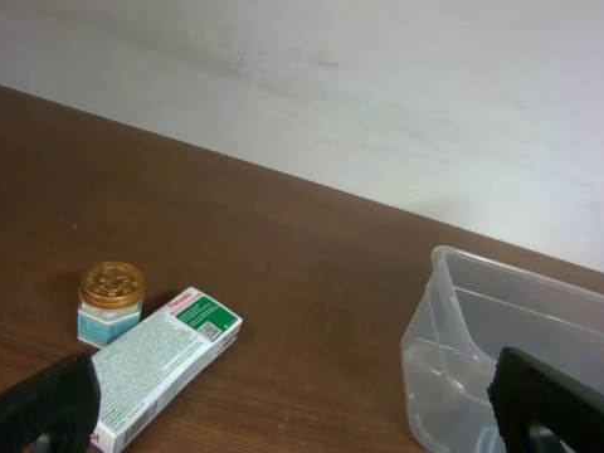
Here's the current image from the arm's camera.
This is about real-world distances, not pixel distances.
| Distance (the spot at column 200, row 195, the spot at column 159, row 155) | 11.2 cm |
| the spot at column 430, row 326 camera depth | 31.5 cm |
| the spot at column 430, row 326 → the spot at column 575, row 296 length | 12.6 cm |
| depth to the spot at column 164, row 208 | 45.5 cm |
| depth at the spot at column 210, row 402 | 27.0 cm |
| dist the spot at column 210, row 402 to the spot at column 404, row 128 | 46.3 cm |
